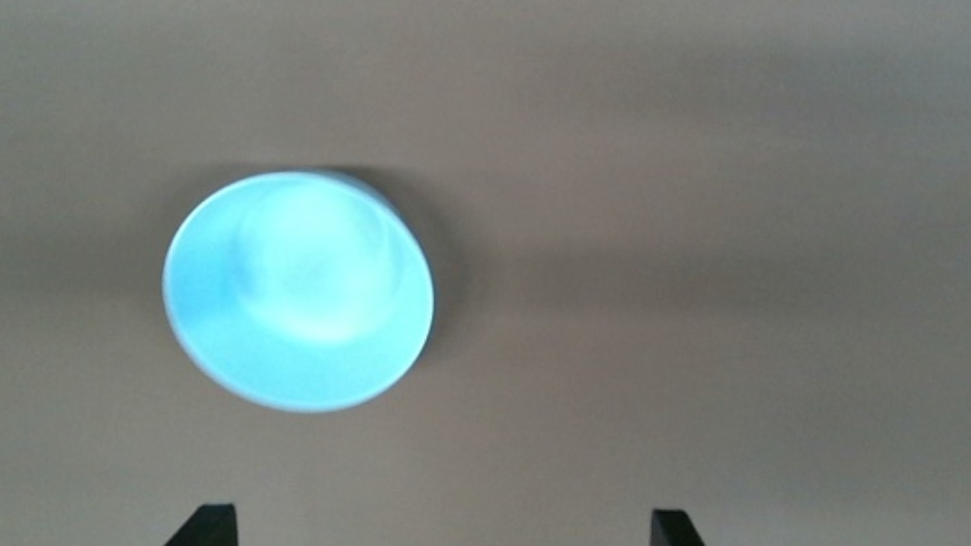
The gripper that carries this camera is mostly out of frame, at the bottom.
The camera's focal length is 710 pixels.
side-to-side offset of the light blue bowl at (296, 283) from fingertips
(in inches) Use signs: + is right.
-3.5
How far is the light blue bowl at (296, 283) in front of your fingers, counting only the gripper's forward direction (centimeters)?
20.3
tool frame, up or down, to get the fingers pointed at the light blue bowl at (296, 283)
up
